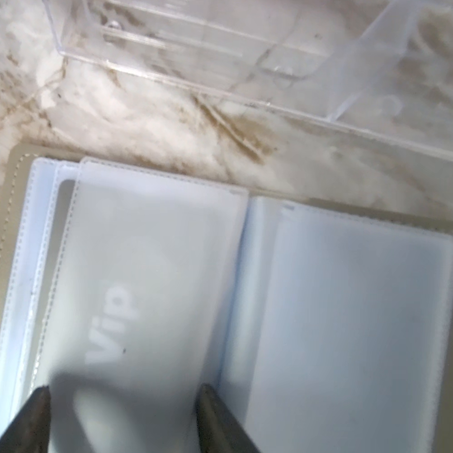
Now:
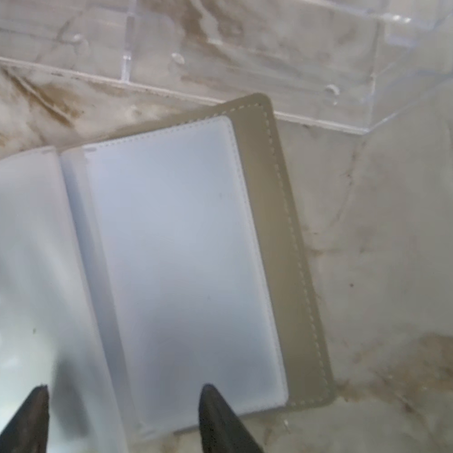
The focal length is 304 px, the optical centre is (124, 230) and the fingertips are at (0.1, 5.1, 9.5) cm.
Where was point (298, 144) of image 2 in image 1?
out of view
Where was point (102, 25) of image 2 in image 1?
[306, 56]
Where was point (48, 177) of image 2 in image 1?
[226, 215]
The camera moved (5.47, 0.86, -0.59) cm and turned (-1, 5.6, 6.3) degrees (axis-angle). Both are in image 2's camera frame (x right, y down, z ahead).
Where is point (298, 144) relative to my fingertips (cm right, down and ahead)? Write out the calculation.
In image 1: out of view, so can't triangulate
Depth ≈ 11.8 cm
Right of the camera ≈ 6.7 cm
Down from the camera ≈ -3.1 cm
From the fingertips = (right, down, depth) - fingertips = (6.7, -3.1, 11.8) - (0.1, 5.1, 9.5) = (6.6, -8.2, 2.3) cm
Between the fingers? no
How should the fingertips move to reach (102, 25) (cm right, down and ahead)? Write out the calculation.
In image 1: (306, 56)
Lens distortion: small
With the camera's turn undone = (306, 56) rotated by (1, -5.6, -6.3) degrees = (250, 41)
Parallax in x = 250 - 102 = 148 px
Pixels from centre = 250 - 124 = 126 px
Depth = (focal length × move right - pixels from centre × move ahead) / parallax = (304 × 5.47 - 126 × (-0.59)) / 148 = (1662.88 - (-74.34)) / 148 = 1737.22 / 148 = 11.7 cm
Right of the camera ≈ -0.8 cm
Down from the camera ≈ -7.4 cm
From the fingertips = (right, down, depth) - fingertips = (-0.8, -7.4, 11.7) - (0.1, 5.1, 9.5) = (-0.9, -12.5, 2.2) cm
Between the fingers? no
